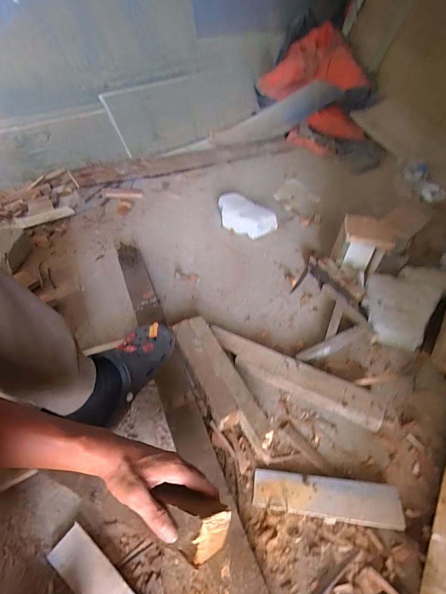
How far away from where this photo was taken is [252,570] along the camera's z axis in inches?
17.86

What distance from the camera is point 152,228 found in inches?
44.56

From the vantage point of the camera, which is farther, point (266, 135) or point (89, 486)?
point (266, 135)

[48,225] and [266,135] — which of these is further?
[266,135]

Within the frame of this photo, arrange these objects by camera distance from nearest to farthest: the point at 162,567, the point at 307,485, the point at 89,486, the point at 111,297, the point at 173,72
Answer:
the point at 89,486 < the point at 162,567 < the point at 307,485 < the point at 111,297 < the point at 173,72

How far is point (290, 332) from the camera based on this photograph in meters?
0.853

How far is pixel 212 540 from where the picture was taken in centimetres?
35.0

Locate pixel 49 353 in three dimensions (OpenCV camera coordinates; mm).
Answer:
(-256, 84, 483)

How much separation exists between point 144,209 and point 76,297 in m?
0.475

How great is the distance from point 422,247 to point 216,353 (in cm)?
81.4

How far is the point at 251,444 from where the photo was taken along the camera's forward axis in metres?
0.609

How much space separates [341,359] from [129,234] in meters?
0.762

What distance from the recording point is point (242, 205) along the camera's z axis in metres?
1.089

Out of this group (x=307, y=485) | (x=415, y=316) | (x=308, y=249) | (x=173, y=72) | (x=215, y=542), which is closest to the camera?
(x=215, y=542)

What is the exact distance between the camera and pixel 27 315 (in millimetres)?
456

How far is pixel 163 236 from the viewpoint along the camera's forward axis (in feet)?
3.612

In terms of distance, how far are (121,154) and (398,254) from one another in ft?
3.868

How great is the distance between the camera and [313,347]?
0.747 m

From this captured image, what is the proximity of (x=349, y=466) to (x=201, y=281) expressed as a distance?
575 millimetres

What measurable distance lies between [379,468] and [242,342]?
355 millimetres

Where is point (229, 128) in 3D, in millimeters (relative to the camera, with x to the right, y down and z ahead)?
(35, -923, 1790)

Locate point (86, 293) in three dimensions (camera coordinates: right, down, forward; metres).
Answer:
(-0.379, -0.010, 0.909)

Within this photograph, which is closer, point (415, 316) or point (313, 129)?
point (415, 316)
